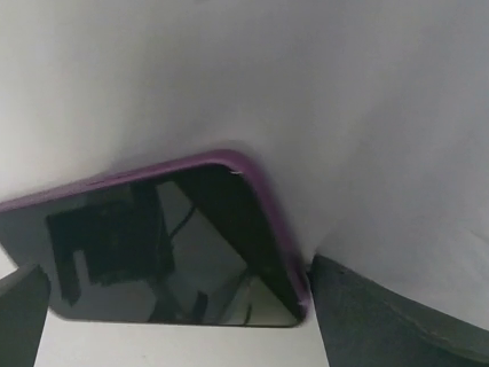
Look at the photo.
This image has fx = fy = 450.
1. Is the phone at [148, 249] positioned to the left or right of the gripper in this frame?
left
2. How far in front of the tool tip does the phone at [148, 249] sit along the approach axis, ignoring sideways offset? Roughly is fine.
20 millimeters
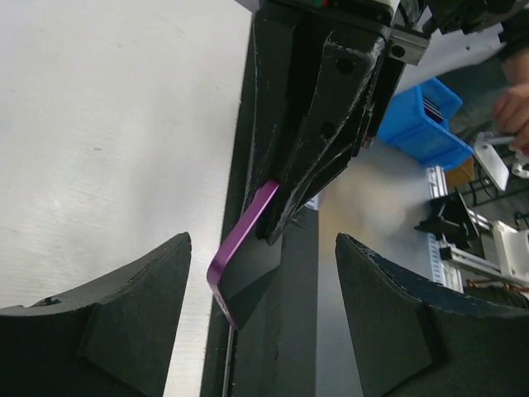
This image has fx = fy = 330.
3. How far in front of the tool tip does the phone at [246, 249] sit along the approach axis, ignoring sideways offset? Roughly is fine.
12 millimeters
